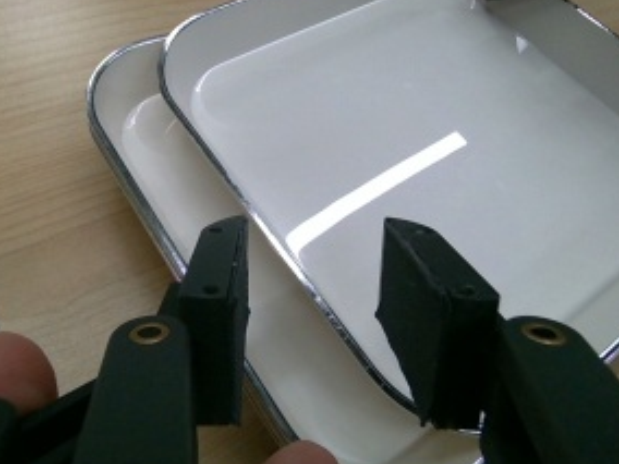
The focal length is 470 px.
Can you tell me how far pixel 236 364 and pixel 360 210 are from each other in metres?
0.096

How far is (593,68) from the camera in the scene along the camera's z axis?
20.9 centimetres

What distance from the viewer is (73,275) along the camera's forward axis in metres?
0.129

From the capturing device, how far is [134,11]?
0.642 ft

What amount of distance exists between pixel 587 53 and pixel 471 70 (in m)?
0.049

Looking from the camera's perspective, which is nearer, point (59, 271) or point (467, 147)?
point (59, 271)

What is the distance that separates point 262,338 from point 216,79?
0.101 metres

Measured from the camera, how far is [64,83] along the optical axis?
0.164 metres

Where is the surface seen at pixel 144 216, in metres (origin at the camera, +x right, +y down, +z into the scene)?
(-0.046, -0.004, 0.129)

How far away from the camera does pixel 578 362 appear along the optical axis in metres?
0.064

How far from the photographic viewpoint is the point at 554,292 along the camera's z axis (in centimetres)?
16.4

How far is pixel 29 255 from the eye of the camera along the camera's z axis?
12.8cm

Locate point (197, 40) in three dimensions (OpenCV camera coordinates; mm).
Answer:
(-40, -69, 167)

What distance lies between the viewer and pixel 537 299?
0.159 meters

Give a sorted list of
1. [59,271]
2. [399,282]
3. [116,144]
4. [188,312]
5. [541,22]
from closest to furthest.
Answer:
[188,312], [399,282], [59,271], [116,144], [541,22]

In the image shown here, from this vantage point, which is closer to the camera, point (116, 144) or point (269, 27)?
point (116, 144)

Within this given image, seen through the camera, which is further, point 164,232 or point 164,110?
point 164,110

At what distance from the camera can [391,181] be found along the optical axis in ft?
0.559

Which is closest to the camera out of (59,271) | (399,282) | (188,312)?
(188,312)

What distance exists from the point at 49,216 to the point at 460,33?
0.185 m

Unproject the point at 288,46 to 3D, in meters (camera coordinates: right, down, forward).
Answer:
(-0.009, -0.075, 0.192)

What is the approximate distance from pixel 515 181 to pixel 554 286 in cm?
4.2

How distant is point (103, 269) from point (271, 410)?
0.208 ft
